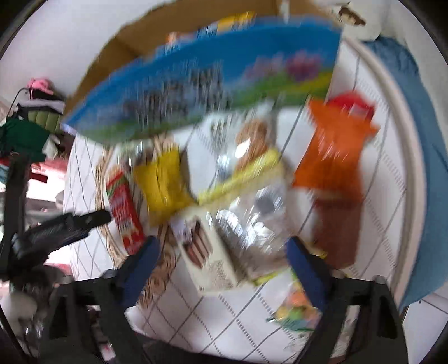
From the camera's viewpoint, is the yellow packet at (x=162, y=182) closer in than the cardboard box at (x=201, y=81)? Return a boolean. false
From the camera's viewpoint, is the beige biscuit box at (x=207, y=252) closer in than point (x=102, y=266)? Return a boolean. true
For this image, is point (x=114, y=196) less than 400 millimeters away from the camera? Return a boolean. true
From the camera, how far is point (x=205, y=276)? 17.5 centimeters
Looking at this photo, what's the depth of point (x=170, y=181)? 19.8 centimeters
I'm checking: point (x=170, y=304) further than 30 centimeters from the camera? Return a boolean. false
